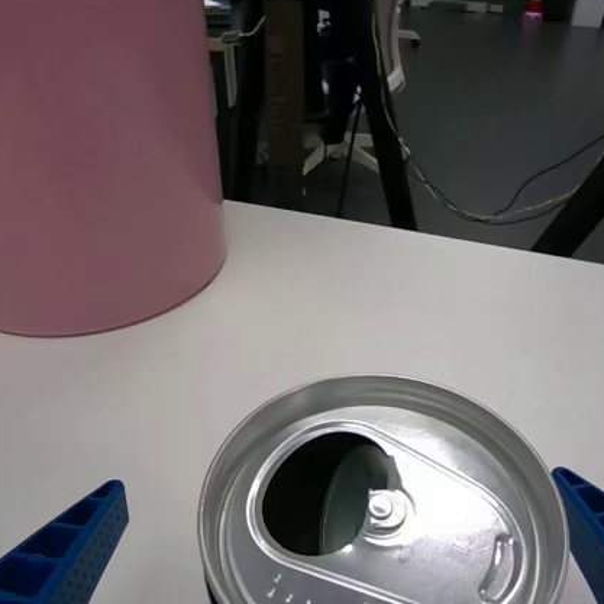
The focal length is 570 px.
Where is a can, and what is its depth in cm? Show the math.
Location: (365, 581)
Opposite edges: (206, 582), (562, 582)
Apparent span = 562 - 206 = 356 px
Actual span ≈ 4.6 cm
Depth = focal length · actual span / apparent span = 570 · 4.6 / 356 = 7.4 cm
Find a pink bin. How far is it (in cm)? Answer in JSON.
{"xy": [107, 175], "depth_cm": 23.5}
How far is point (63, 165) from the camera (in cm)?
22.4
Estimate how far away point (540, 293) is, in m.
0.310
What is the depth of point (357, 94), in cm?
83.2
